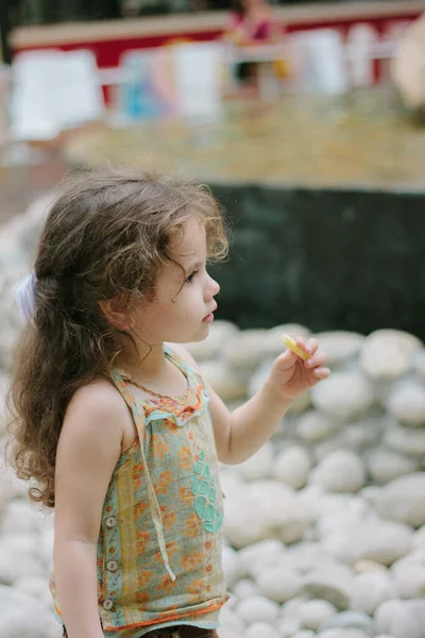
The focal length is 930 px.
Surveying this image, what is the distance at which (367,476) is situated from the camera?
80.5 inches

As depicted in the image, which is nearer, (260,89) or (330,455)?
(330,455)

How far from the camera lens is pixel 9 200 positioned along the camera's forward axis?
3590mm

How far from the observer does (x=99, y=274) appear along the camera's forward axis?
3.28 ft

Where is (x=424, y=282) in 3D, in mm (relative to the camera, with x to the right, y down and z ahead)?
(547, -95, 2406)

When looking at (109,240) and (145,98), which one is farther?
(145,98)

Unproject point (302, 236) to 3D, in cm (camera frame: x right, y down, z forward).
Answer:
(25, -23, 261)

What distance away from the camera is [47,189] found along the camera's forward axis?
325cm

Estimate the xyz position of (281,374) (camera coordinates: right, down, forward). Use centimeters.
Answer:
(8, 7, 115)

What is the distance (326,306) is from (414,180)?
434mm

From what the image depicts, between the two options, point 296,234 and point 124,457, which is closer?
point 124,457

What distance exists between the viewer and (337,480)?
6.57 ft

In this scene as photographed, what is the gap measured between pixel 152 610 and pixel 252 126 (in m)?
3.03

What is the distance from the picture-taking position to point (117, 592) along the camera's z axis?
1039 millimetres

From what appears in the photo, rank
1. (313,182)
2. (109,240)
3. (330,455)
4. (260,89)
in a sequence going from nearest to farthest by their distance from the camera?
(109,240), (330,455), (313,182), (260,89)

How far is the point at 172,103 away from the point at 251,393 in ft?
9.82

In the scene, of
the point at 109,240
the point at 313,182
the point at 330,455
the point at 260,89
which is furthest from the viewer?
the point at 260,89

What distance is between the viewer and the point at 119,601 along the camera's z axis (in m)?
1.04

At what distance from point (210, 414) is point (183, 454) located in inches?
5.9

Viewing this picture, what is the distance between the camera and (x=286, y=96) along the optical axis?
180 inches

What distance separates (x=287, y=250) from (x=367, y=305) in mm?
291

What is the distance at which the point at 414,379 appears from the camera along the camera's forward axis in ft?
7.18

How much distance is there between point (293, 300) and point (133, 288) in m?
1.77
